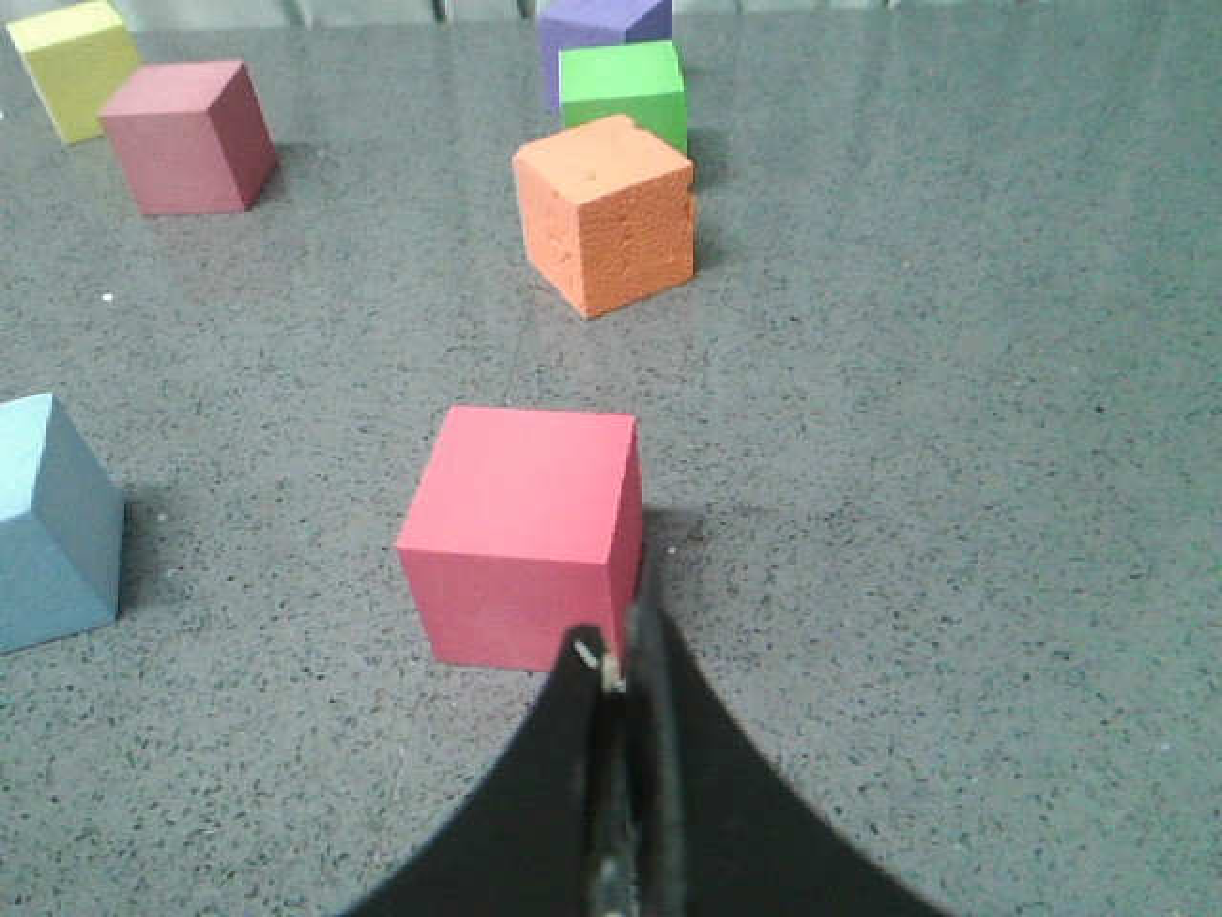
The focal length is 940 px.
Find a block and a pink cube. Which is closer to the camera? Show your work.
Block: pixel (520, 539), depth ≈ 26.6 cm
Pink cube: pixel (184, 125), depth ≈ 49.2 cm
Compare the depths: 26.6 < 49.2
Closer to the camera: block
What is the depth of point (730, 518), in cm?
34.4
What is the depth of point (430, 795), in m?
0.277
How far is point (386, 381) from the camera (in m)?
0.414
